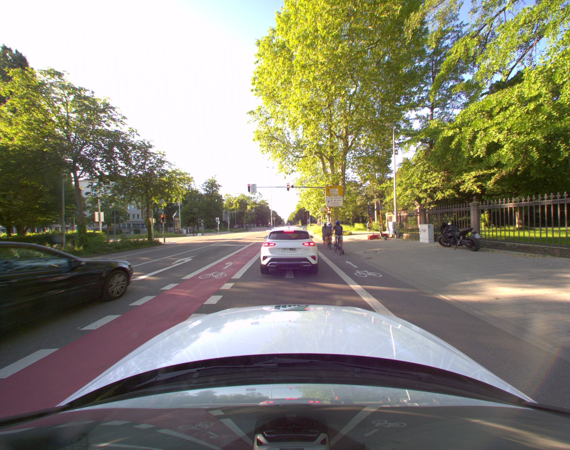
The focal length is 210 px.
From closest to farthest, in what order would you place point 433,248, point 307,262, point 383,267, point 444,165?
1. point 307,262
2. point 383,267
3. point 433,248
4. point 444,165

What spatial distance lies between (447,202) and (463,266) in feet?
100

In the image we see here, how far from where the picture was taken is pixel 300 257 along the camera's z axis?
6.18 meters

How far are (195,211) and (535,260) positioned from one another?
216 ft

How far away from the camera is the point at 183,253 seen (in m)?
12.0

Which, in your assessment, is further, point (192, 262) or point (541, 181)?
point (541, 181)

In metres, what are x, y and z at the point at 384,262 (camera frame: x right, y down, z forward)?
(3.72, 1.48, 8.31)

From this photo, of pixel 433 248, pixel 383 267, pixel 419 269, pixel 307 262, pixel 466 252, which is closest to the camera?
pixel 307 262

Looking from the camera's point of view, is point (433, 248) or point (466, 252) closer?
point (466, 252)

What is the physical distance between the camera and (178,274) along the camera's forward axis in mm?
6888

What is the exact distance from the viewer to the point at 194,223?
59.7m

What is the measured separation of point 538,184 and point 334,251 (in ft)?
73.5

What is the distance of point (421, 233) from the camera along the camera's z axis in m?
12.6

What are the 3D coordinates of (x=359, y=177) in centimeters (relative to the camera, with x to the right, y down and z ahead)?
(701, -454, 2129)

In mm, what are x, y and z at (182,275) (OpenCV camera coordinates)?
(-3342, 1607, 6719)

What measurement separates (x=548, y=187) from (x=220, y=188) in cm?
6637

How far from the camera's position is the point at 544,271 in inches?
211

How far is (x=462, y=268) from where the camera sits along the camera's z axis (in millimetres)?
6304

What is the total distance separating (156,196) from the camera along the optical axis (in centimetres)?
1947

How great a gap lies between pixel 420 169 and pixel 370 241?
6.67 metres

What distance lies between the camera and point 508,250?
26.4ft

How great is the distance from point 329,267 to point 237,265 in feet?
11.4

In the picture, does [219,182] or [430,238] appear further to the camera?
[219,182]
